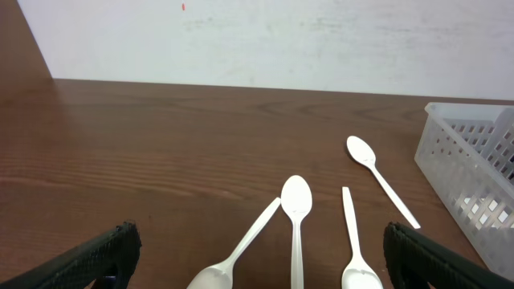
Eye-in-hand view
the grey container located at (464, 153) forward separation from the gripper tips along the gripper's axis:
0.175 metres
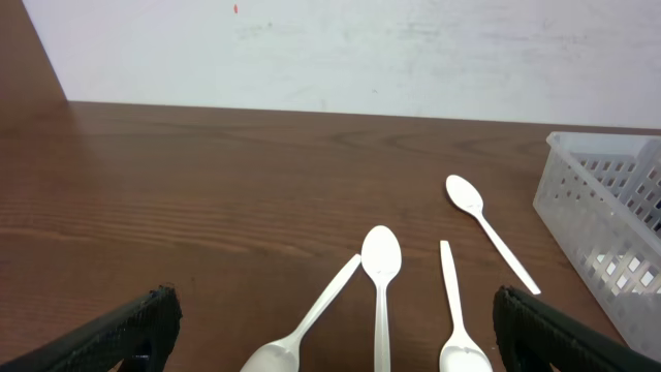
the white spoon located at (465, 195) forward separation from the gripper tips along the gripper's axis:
0.279 metres
